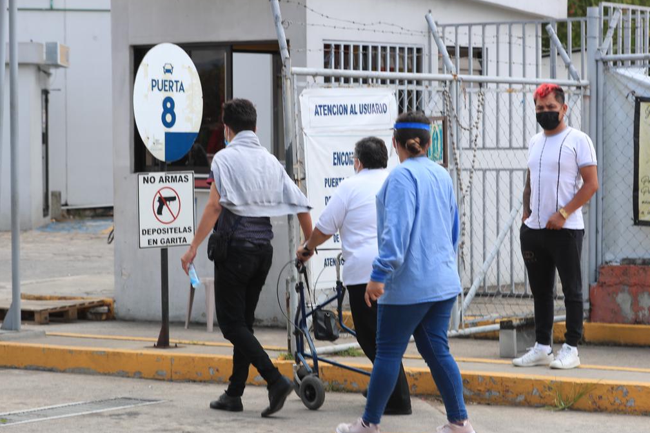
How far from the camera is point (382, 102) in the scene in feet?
29.1

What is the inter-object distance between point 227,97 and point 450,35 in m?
2.52

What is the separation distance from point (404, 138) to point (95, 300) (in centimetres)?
643

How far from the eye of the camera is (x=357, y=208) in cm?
736

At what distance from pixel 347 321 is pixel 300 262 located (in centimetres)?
309

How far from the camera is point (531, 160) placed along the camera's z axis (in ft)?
27.6

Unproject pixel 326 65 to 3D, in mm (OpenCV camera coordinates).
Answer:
(15, -1368, 11067)

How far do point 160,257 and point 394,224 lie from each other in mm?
5565

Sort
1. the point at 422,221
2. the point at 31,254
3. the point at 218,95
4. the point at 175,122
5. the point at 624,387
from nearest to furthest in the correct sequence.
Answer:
the point at 422,221, the point at 624,387, the point at 175,122, the point at 218,95, the point at 31,254

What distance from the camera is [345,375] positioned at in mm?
8482

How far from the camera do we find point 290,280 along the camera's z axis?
8356 mm

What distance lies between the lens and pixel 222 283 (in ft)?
24.6

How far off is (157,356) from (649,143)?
4261mm

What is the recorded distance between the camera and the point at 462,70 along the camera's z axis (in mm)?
12787

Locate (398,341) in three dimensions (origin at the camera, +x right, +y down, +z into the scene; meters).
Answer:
(0.39, 0.67, 6.51)

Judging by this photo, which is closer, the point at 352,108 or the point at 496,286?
the point at 352,108

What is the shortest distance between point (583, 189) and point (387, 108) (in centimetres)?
160

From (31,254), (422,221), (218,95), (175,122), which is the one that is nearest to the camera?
(422,221)

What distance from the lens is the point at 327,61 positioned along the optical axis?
11.1 meters

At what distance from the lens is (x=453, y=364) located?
259 inches

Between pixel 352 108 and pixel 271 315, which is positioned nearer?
pixel 352 108

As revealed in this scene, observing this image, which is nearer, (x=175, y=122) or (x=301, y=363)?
(x=301, y=363)

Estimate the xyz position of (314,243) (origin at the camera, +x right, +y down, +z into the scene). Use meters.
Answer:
(-0.06, 0.16, 7.30)
